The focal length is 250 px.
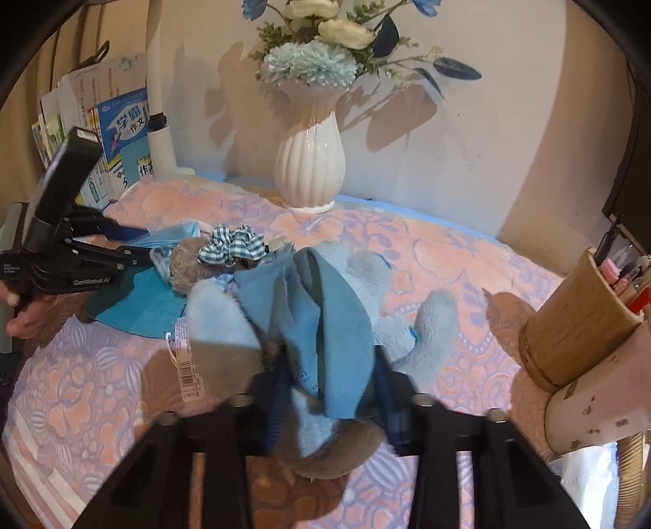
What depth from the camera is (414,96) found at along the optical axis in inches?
9.63

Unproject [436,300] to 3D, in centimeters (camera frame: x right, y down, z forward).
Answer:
(5.9, 0.7, 12.7)

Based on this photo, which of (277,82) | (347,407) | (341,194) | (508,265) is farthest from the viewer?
(341,194)

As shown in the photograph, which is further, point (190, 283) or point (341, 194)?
point (341, 194)

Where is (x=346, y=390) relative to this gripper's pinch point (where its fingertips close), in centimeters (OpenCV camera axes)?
(0.6, 0.4, -3.5)

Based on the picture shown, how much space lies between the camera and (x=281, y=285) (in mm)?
117

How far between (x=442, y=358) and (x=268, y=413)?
9.8cm

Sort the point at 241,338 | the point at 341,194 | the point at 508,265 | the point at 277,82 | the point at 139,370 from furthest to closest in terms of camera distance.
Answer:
the point at 341,194
the point at 508,265
the point at 277,82
the point at 139,370
the point at 241,338

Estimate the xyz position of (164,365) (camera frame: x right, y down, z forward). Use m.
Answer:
(-0.124, 0.058, 0.155)

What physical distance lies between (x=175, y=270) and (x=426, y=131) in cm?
34.0

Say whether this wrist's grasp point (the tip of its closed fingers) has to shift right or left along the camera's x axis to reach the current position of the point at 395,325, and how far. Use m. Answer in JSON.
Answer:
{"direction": "right", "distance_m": 0.033}

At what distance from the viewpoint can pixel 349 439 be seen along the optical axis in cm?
10.0

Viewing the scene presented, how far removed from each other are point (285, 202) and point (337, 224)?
0.08 metres

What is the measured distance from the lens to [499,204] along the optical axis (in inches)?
12.11

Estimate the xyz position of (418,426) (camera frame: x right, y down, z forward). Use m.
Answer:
(0.030, 0.046, 0.070)

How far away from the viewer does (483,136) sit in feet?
0.81

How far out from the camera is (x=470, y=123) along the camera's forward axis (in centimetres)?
24.2

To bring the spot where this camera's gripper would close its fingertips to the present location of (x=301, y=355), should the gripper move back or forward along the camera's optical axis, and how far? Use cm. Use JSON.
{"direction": "back", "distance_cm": 2.8}

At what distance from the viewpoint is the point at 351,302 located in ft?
0.35

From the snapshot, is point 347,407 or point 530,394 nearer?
point 347,407

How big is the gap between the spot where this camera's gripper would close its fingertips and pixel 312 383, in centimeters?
3.0

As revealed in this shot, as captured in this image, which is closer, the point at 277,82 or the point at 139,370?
the point at 139,370

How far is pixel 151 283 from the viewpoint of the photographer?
0.19 meters

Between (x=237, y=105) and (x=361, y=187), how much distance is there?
250 millimetres

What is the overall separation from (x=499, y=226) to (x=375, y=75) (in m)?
0.30

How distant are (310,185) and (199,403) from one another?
0.805 feet

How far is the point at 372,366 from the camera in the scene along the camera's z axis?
0.326ft
